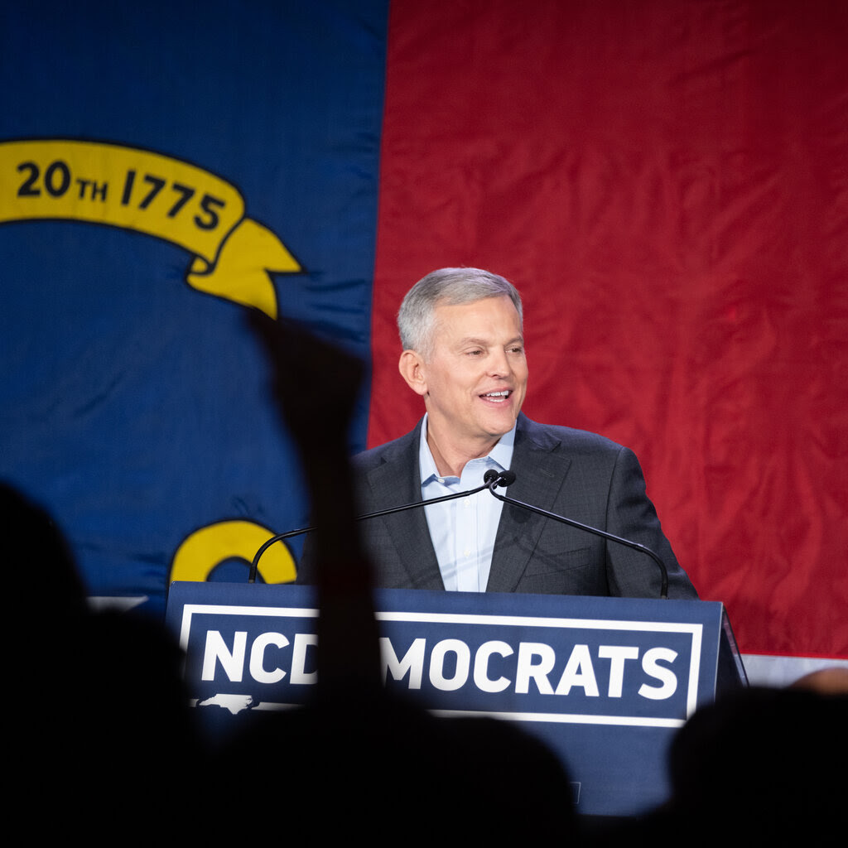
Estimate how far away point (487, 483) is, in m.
7.895
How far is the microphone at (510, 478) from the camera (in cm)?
786.2
